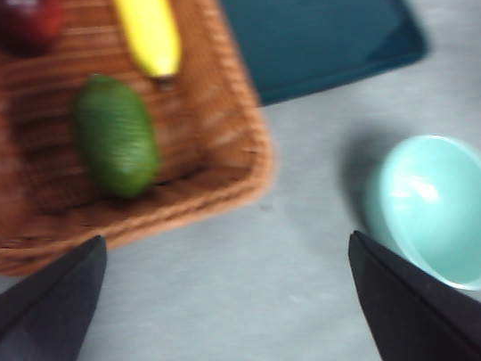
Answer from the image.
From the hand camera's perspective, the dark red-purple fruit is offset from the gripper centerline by 6.7cm up.
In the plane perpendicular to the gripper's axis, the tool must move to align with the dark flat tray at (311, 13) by 8.1cm to the right and 5.4cm up.
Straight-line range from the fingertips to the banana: 23.8cm.
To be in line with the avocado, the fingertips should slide 7.3cm to the left.
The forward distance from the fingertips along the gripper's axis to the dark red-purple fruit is 16.5cm.
